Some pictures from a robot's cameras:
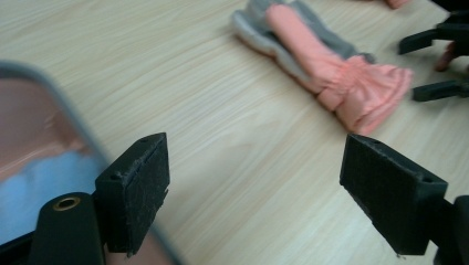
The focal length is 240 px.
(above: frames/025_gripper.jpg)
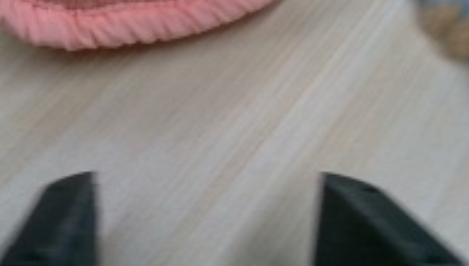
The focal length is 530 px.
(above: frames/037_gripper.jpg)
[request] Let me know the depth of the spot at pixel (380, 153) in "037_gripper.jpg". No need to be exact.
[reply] 133 mm.
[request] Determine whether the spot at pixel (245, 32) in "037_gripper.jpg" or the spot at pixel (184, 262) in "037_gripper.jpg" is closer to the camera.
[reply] The spot at pixel (184, 262) in "037_gripper.jpg".
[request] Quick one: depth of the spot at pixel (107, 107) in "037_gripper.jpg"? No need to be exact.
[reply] 127 mm.
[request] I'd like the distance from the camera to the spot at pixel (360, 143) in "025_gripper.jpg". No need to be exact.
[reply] 86 mm.
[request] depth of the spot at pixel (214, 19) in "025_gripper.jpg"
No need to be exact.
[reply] 311 mm.
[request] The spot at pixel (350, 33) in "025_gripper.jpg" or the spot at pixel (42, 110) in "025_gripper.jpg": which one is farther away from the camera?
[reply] The spot at pixel (350, 33) in "025_gripper.jpg".
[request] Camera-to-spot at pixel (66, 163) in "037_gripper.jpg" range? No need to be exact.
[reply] 117 mm.
